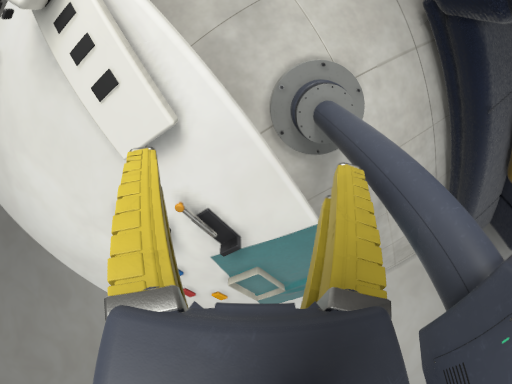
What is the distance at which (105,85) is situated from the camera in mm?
257

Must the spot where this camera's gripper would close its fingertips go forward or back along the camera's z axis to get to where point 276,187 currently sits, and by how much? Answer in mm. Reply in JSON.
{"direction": "forward", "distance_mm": 308}

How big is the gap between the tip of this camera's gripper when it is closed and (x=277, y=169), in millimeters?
289

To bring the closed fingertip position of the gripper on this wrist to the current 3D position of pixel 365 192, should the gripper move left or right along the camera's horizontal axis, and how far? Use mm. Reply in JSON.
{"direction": "right", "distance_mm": 70}

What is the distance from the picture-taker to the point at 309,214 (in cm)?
51.3

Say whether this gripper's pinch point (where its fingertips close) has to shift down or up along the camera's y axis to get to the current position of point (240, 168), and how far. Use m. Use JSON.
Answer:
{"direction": "up", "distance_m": 0.038}

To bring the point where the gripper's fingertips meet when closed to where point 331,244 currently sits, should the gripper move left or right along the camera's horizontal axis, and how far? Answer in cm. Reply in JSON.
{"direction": "right", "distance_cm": 3.9}

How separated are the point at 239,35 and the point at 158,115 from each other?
0.791 m

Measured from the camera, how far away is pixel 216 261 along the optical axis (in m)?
0.607

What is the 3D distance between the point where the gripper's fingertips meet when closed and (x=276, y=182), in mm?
305

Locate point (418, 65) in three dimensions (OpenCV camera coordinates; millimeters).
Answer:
(1011, -787, 847)

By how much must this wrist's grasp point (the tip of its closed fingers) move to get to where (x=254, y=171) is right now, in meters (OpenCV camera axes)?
(0.004, -0.033, 0.280)

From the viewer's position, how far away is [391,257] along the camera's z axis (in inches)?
82.08

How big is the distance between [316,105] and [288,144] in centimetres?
28.5

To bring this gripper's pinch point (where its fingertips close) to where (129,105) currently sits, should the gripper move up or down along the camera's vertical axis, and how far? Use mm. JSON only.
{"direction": "up", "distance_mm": 138}

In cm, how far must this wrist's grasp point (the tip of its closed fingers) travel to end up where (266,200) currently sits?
33.1

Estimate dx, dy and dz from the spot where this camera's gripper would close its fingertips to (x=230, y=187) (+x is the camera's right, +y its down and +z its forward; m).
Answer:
(-0.048, 0.000, 0.301)

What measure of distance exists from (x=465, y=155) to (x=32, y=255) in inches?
163.01

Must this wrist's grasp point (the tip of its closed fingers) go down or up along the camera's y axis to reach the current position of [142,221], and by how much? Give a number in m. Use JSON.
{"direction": "down", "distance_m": 0.021}

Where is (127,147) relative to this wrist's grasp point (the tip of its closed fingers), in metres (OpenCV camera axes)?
(-0.234, -0.074, 0.188)
